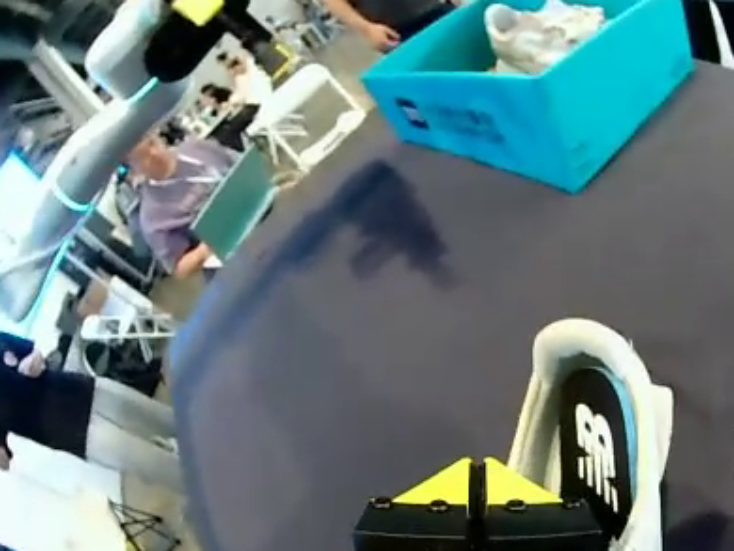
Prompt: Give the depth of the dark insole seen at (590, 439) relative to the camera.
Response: ~16.7 centimeters.

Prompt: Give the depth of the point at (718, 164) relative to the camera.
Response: ~26.0 centimeters.

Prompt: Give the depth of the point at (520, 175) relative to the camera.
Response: ~41.8 centimeters.

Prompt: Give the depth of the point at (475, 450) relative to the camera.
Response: ~27.5 centimeters.

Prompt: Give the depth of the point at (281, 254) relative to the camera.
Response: ~67.8 centimeters.

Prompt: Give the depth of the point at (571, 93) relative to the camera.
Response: ~28.9 centimeters.

